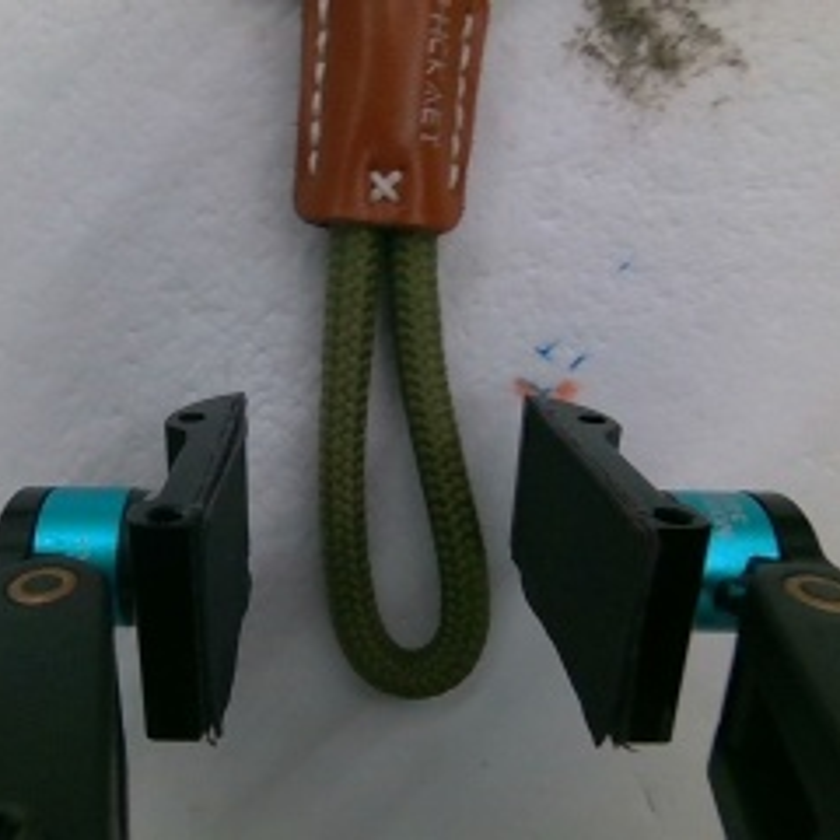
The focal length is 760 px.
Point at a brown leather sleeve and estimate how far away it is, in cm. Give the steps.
Pixel: (390, 50)
Endpoints: (303, 106), (474, 117)
Size in the image = sqrt((474 - 303)**2 + (117 - 106)**2) = 171 px
True size ~ 2.2 cm
Depth = focal length * true size / size in the image = 760 * 2.2 / 171 = 9.8 cm
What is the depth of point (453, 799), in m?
0.122
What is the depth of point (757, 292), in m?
0.110
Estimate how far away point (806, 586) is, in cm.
6.7
